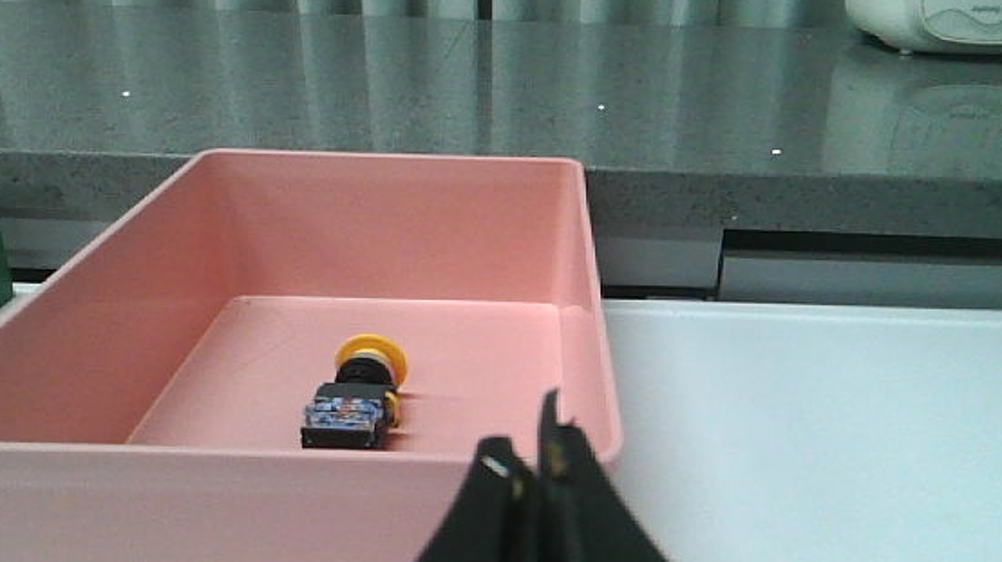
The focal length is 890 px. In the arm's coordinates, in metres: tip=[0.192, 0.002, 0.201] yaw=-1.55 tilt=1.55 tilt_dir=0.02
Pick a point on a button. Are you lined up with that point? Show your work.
Button: at (357, 396)
Going straight down, the gripper lands: below the picture
Gap right in the picture: about -0.083 m
Gap up in the picture: about 0.280 m
Picture right, in the arm's axes = (cos(yaw), sin(yaw)) = (cos(-1.55), sin(-1.55)) = (0.021, -1.000)
Picture up, in the arm's axes = (-sin(yaw), cos(yaw)) = (1.000, 0.021)
Move = gap right * picture right + gap up * picture up = -0.083 * (0.021, -1.000) + 0.280 * (1.000, 0.021) = (0.278, 0.089) m
Target = tip + move = (0.192, 0.002) + (0.278, 0.089) = (0.470, 0.091) m
Length of the move = sqrt(0.278^2 + 0.089^2) = 0.292 m
Lined up (within 0.02 m)? 0.292 >= 0.02, so no
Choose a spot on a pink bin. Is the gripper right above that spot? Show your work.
Pink bin: at (53, 532)
Going straight down, the gripper lands: below the picture
Gap right in the picture: about -0.157 m
Gap up in the picture: about 0.143 m
Picture right, in the arm's axes = (cos(yaw), sin(yaw)) = (cos(-1.55), sin(-1.55)) = (0.021, -1.000)
Picture up, in the arm's axes = (-sin(yaw), cos(yaw)) = (1.000, 0.021)
Move = gap right * picture right + gap up * picture up = -0.157 * (0.021, -1.000) + 0.143 * (1.000, 0.021) = (0.140, 0.160) m
Target = tip + move = (0.192, 0.002) + (0.140, 0.160) = (0.332, 0.162) m
Length of the move = sqrt(0.140^2 + 0.160^2) = 0.213 m
Lined up (within 0.02 m)? 0.213 >= 0.02, so no
